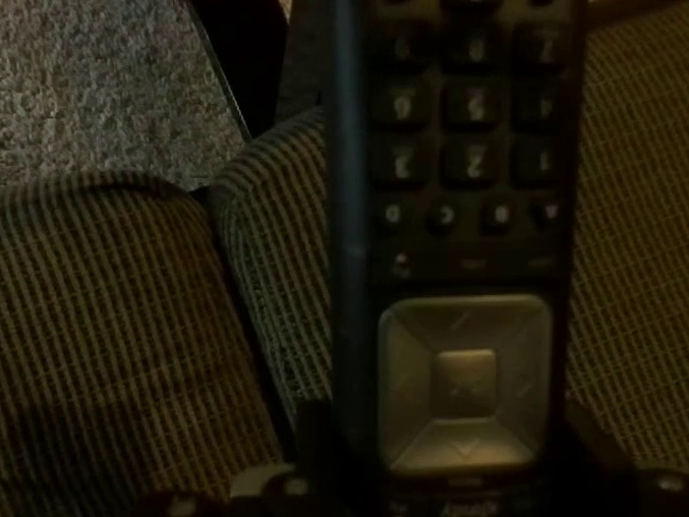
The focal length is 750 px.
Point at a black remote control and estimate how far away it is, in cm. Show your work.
Location: (451, 98)
Edge pixels: (332, 274), (569, 286)
Size in the image = sqrt((569 - 332)^2 + (286 - 274)^2) = 237 px
Physical size: about 4.4 cm
Depth = focal length * physical size / size in the image = 750 * 4.4 / 237 = 13.9 cm
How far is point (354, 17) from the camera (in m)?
0.123
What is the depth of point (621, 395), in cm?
33.3
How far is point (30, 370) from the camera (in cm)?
31.9
